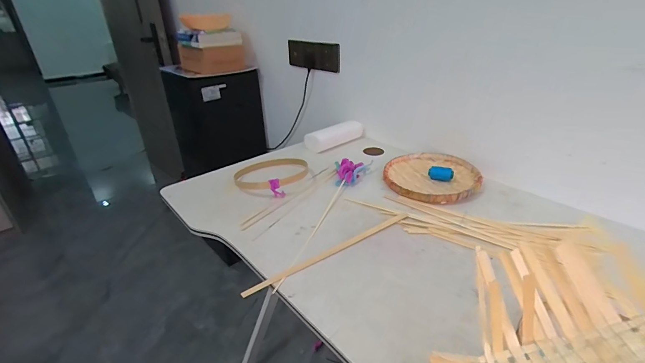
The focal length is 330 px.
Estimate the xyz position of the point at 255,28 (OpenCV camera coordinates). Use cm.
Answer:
(-26.5, -60.6, 128.9)

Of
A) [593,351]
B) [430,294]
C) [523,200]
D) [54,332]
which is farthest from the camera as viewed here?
[54,332]

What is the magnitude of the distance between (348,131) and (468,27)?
0.480 m

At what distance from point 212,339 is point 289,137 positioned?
82.4 centimetres

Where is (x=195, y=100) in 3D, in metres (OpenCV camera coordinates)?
(-0.509, -0.326, 1.311)

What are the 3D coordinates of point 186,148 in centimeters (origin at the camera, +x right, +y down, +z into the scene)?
(-60.8, -14.8, 145.6)

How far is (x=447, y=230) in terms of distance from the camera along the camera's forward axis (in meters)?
0.602

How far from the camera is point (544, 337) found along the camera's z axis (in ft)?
0.929

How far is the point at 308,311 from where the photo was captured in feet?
1.478

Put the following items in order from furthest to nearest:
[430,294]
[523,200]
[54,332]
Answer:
[54,332]
[523,200]
[430,294]

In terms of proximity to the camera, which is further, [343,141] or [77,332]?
[77,332]

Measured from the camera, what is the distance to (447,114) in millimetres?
1023

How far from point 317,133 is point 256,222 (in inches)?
14.88

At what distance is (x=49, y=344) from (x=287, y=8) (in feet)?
4.886

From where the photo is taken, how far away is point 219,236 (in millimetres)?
597

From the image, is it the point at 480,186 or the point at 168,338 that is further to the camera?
the point at 168,338

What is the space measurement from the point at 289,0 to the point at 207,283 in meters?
1.216

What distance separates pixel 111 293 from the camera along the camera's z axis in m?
1.527

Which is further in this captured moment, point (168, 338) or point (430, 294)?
point (168, 338)

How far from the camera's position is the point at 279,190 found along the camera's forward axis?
2.377 feet

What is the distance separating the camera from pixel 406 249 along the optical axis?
56.4cm

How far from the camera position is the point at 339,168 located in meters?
0.792

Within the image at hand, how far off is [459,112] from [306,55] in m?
0.537
